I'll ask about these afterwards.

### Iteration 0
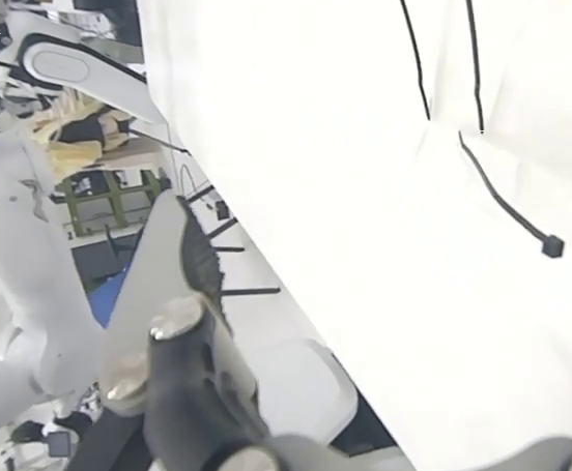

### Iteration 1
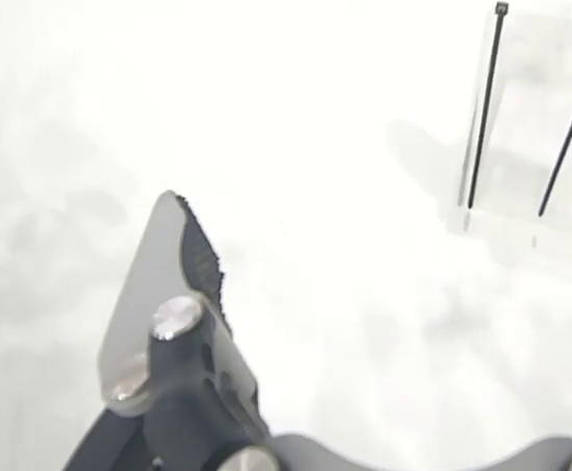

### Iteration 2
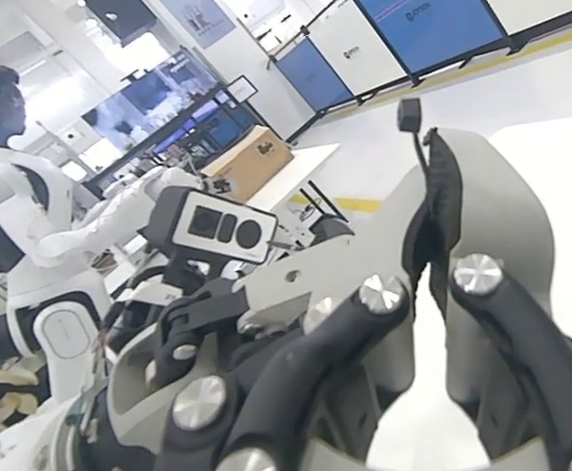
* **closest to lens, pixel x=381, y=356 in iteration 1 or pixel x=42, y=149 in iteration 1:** Pixel x=381, y=356 in iteration 1
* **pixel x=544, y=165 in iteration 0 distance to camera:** 151 mm
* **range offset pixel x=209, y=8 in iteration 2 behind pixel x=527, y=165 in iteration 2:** 4511 mm
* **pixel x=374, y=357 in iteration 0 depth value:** 312 mm
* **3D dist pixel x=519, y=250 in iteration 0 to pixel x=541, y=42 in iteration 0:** 82 mm
